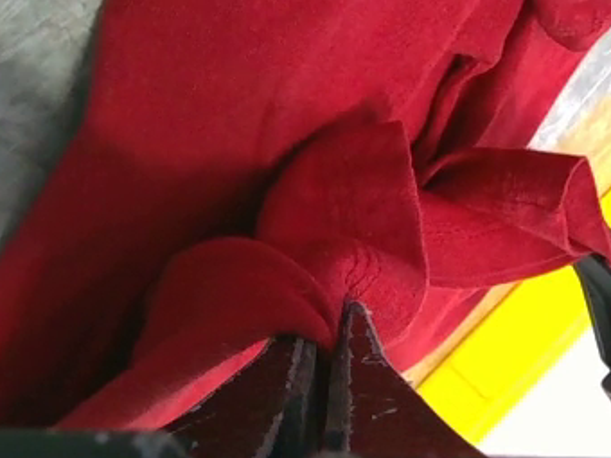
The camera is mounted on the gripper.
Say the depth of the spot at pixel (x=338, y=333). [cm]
12.3
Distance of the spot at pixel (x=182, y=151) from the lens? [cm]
16.6
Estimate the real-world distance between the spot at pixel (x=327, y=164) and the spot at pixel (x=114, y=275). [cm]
6.3
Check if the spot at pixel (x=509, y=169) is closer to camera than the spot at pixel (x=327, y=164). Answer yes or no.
No.
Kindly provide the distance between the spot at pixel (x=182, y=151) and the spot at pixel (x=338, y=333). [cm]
6.5
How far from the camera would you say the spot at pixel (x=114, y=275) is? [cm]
18.4
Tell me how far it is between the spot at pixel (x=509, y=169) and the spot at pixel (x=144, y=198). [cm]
12.7
